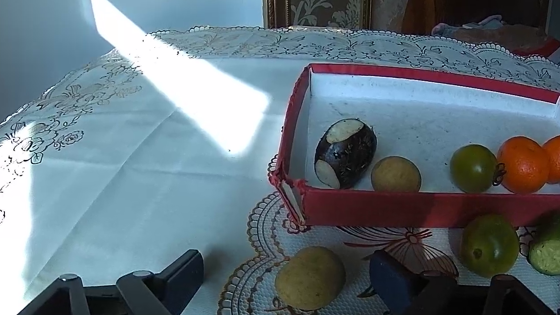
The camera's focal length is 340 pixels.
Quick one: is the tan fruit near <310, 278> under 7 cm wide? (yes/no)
yes

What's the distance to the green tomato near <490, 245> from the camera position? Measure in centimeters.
~14.1 cm

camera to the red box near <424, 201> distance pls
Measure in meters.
~0.161 m

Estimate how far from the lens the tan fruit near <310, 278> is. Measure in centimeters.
~13.5 cm

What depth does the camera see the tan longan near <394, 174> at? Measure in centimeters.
~18.6 cm

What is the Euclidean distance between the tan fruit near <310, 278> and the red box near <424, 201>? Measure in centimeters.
~7.3 cm

